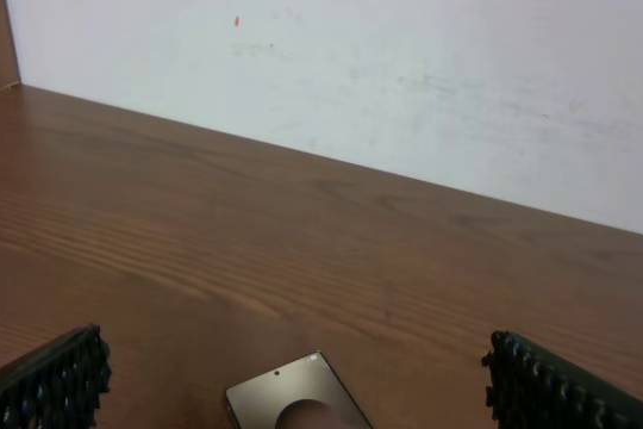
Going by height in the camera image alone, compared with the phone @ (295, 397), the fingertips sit higher.
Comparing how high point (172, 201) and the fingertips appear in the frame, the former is higher.
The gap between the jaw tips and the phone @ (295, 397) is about 18.1 centimetres.
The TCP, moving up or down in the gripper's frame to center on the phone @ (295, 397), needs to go 14.8 centimetres down.
